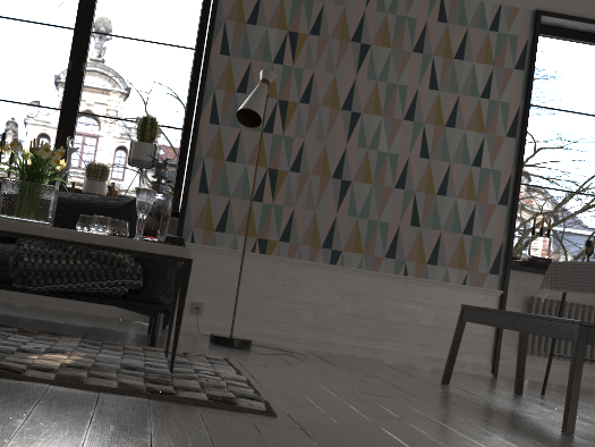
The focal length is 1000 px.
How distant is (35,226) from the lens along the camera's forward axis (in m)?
3.84

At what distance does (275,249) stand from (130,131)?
1233 inches

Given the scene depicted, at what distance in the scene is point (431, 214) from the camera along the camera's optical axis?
23.4 ft

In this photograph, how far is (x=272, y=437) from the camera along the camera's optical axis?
284 centimetres

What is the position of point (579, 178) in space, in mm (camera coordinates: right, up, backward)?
(10989, 1778, -40141)

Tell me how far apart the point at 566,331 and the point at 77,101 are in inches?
156

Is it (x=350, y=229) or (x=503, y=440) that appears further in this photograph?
(x=350, y=229)

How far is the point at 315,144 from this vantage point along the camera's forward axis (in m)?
7.03

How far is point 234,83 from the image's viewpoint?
6957 millimetres

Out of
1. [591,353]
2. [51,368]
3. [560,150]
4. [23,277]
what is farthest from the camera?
[560,150]

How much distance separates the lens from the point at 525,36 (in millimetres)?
7298

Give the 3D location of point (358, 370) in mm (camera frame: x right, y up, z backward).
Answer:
(341, -827, -5759)

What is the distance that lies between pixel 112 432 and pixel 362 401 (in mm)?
1847

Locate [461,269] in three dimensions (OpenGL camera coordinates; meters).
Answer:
(1.14, -0.32, -7.16)

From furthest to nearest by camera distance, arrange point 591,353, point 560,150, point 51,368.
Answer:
point 560,150
point 591,353
point 51,368

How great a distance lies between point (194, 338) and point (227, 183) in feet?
3.95

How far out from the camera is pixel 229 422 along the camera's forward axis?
2981 millimetres

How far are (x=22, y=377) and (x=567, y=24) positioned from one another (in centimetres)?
548

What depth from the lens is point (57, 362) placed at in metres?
3.59

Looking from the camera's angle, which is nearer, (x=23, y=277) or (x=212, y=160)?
(x=23, y=277)

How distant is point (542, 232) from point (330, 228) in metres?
1.55

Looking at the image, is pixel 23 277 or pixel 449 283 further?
pixel 449 283

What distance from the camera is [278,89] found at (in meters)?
7.00
